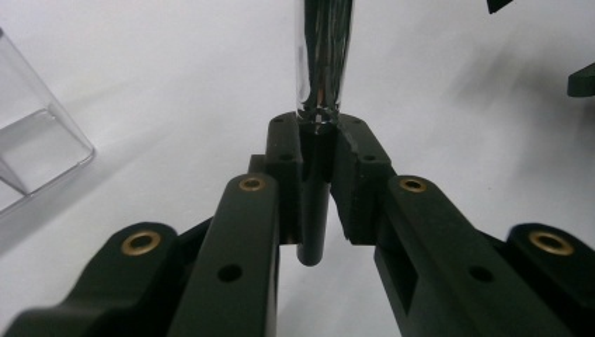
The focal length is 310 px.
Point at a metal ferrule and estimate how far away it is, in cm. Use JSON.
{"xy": [323, 20], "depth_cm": 8.1}
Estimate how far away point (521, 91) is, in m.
0.272
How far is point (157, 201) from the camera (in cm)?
18.4
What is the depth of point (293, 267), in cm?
17.3
